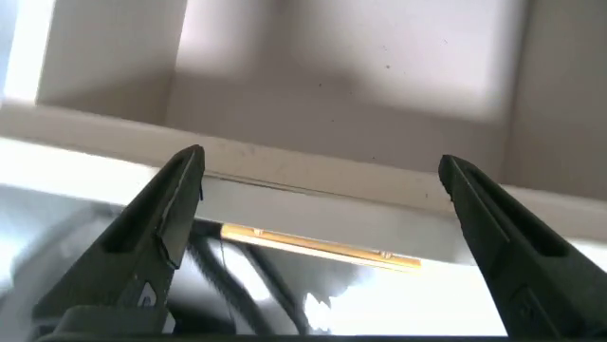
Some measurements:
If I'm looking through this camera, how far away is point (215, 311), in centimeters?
The camera is 29.8cm from point (215, 311).
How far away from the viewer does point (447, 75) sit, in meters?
I'd say 0.293m.
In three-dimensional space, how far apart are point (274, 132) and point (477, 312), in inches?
Close to 9.9in.
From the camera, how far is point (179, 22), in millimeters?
Close to 299mm.
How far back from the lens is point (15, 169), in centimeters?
It's 14.0cm away.
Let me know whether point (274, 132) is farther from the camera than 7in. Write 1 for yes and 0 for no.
1
